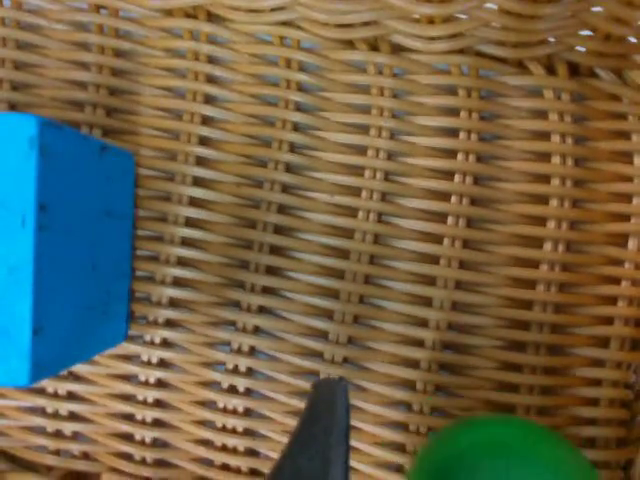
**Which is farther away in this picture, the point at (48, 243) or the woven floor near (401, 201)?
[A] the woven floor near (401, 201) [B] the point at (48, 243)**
[A] the woven floor near (401, 201)

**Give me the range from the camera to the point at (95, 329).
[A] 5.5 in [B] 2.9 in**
[A] 5.5 in

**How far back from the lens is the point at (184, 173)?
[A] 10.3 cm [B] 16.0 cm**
[B] 16.0 cm

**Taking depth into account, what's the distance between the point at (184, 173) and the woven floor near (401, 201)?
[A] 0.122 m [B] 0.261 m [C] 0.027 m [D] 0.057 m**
[D] 0.057 m

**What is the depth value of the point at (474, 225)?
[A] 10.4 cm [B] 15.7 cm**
[B] 15.7 cm

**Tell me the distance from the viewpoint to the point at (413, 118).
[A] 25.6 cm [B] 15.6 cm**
[B] 15.6 cm

